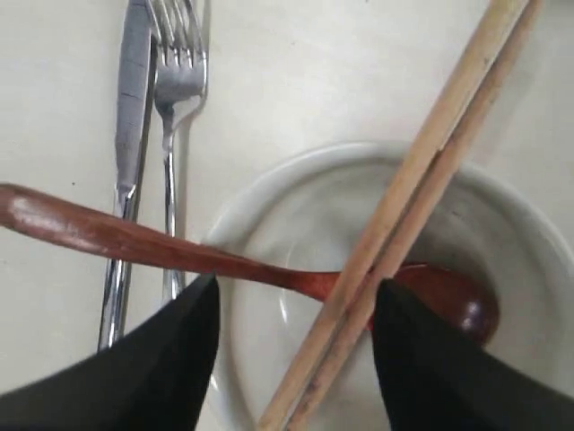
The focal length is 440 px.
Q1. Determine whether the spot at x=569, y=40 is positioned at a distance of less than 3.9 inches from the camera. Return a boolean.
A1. False

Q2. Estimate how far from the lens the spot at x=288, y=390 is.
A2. 14.8 centimeters

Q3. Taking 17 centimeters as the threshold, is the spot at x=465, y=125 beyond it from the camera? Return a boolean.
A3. False

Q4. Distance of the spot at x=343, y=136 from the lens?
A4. 18.7 centimeters

